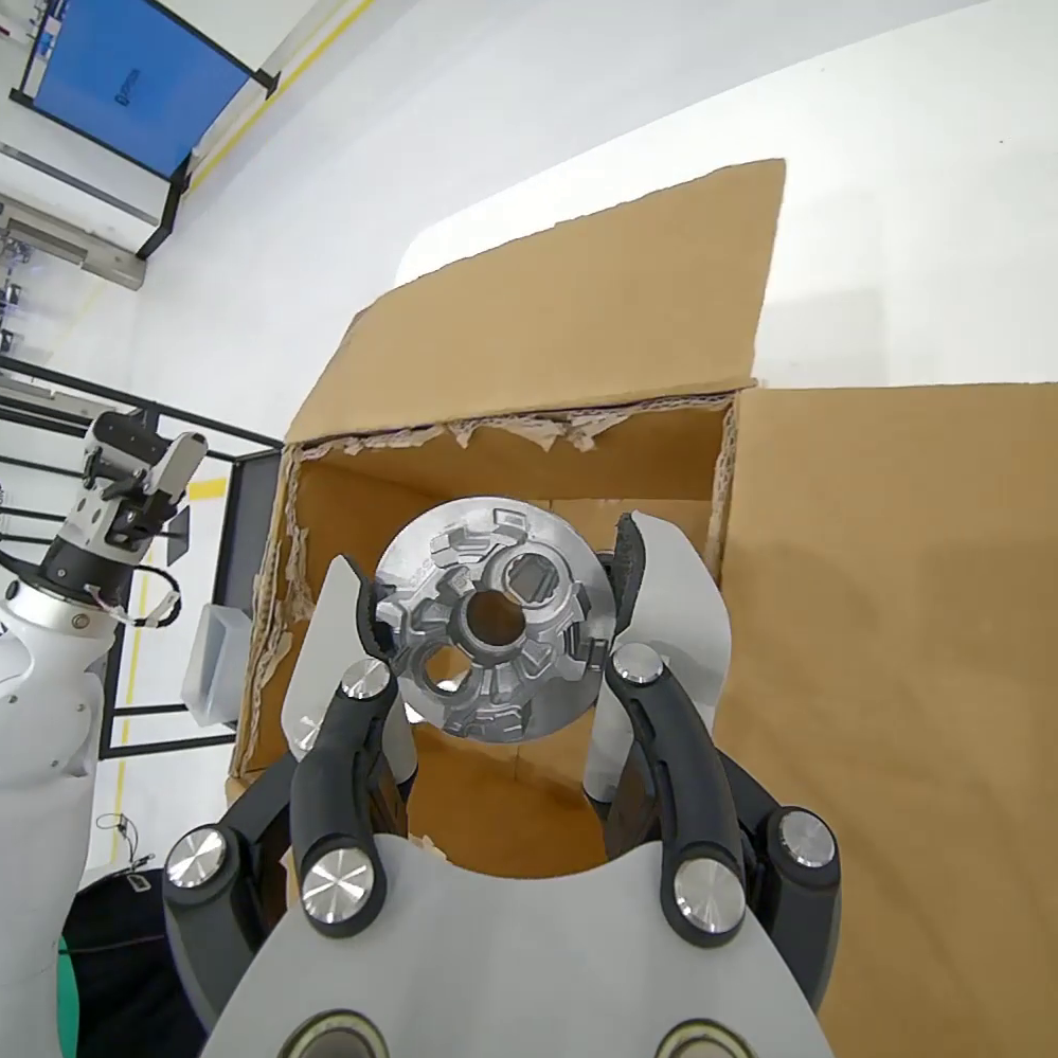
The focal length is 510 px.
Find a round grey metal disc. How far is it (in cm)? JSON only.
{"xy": [488, 632], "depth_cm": 12.0}
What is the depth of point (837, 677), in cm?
14.5
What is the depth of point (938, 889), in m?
0.128
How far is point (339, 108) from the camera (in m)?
2.213
